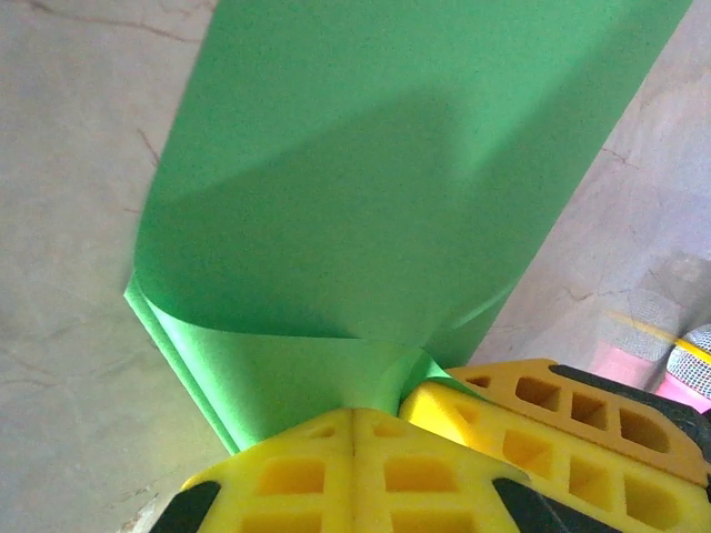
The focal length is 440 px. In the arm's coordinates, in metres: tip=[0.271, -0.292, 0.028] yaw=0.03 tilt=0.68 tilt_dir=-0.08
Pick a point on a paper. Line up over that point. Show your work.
Paper: pixel (371, 166)
Where the gripper would land: (326, 406)
Offset right in the image ≈ 0.012 m
Offset up in the image ≈ 0.054 m
Image right, in the arm's axes = (cos(yaw), sin(yaw)) = (cos(0.03), sin(0.03)) = (1.000, 0.030)
Image up, in the arm's axes = (-sin(yaw), cos(yaw)) = (-0.030, 1.000)
Move = offset right × image right + offset up × image up = 0.012 × (1.000, 0.030) + 0.054 × (-0.030, 1.000) = (0.010, 0.054) m
New position = tip + move = (0.271, -0.292) + (0.010, 0.054) = (0.281, -0.238) m
Length of the move = √(0.010² + 0.054²) = 0.055 m
Lined up before the move (within 0.02 m)? 0.055 ≥ 0.02, so no
